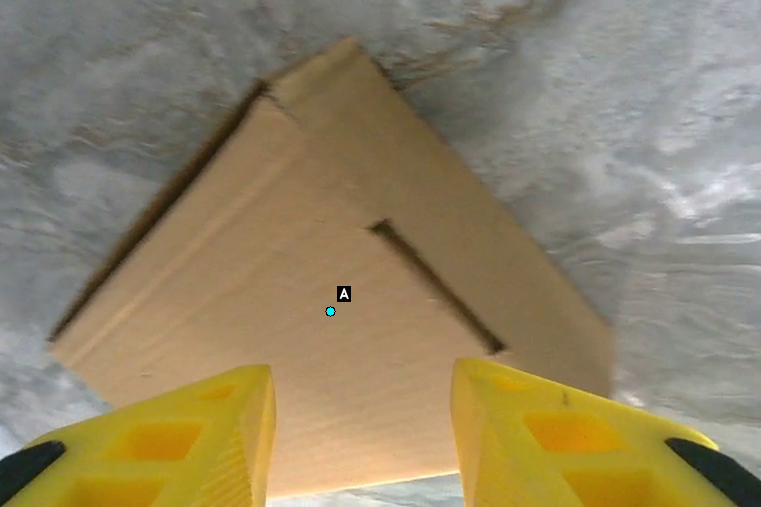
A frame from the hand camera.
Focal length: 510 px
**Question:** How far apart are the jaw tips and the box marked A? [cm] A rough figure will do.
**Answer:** 9 centimetres

